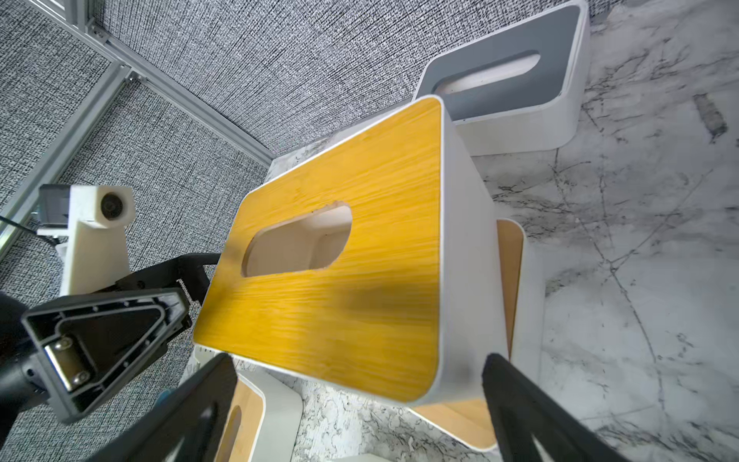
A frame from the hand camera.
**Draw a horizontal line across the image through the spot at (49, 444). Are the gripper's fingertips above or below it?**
above

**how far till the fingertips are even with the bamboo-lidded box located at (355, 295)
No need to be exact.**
2cm

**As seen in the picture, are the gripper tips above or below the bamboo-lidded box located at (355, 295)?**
below

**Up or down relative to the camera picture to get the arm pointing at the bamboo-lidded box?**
up

